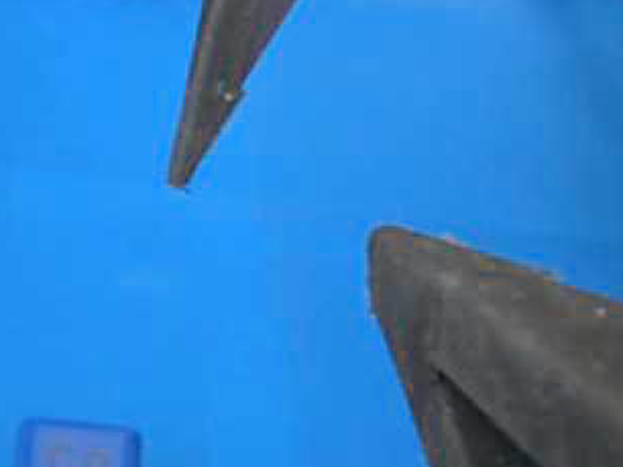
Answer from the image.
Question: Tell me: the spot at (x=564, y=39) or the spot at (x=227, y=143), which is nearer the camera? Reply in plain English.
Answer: The spot at (x=227, y=143) is the nearer one.

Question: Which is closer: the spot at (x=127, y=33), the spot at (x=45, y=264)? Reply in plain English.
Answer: The spot at (x=45, y=264) is nearer.

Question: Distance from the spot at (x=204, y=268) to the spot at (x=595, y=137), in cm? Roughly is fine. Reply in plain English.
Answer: Just about 25 cm.

